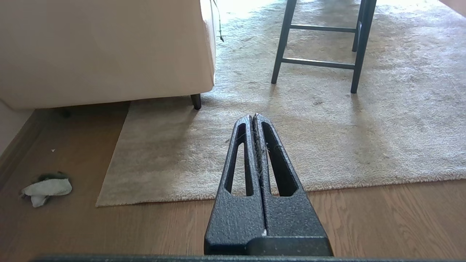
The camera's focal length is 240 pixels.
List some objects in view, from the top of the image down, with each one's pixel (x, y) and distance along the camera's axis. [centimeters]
1. dark wooden stool: [366, 12]; 87.0 cm
2. beige sofa: [54, 53]; 78.7 cm
3. beige rug: [405, 122]; 95.3 cm
4. white cloth: [38, 191]; 82.2 cm

